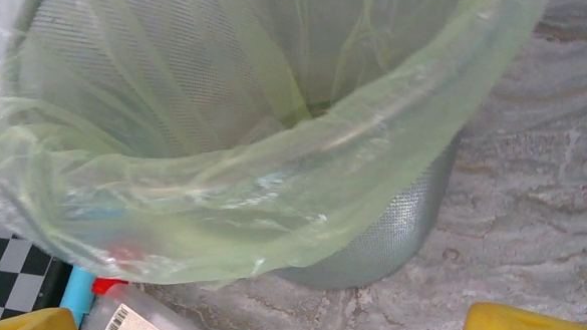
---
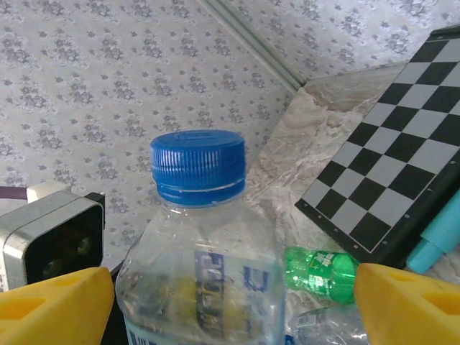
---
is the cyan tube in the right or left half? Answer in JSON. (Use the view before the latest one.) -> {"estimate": "left"}
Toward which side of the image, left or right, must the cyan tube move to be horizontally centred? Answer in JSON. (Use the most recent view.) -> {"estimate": "left"}
